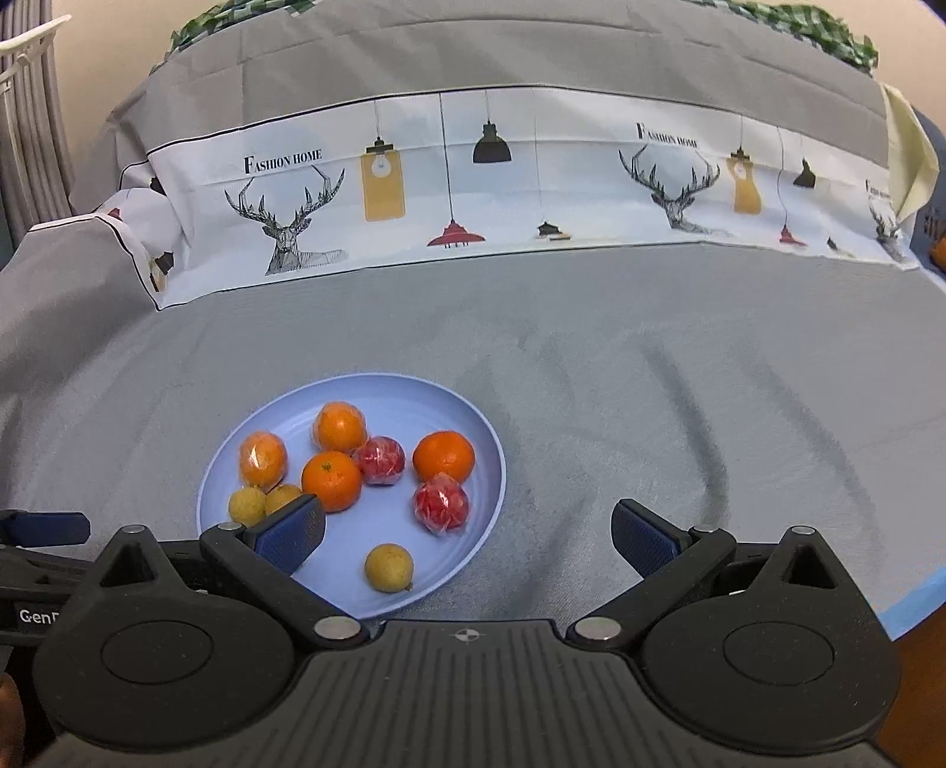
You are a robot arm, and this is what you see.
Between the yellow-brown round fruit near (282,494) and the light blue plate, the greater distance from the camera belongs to the light blue plate.
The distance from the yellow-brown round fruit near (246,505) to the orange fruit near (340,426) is 0.083 m.
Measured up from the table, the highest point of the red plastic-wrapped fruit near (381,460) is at 0.025 m.
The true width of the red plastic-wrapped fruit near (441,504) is 0.034 m.
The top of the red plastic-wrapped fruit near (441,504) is 0.024 m above the table.
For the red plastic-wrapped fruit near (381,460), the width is 0.030 m.
